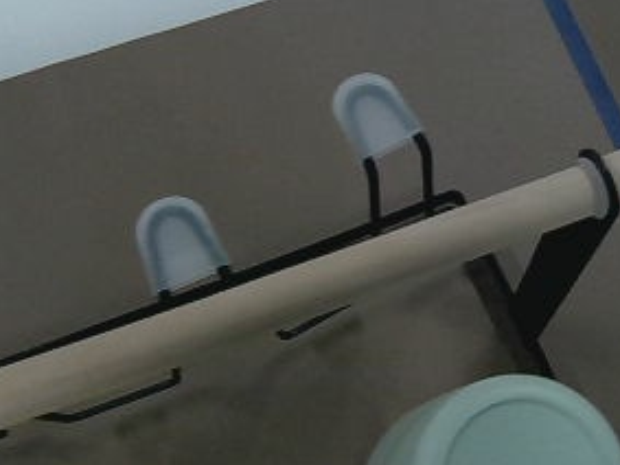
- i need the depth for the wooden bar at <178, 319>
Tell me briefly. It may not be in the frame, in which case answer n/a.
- The distance between the lens and the wooden bar at <178, 319> is 22.5 cm.
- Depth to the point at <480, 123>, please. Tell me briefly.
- The estimated depth of the point at <480, 123> from the camera is 43.1 cm.
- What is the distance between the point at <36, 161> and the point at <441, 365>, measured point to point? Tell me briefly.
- Straight-line distance, the point at <36, 161> to the point at <441, 365>: 18.5 cm.
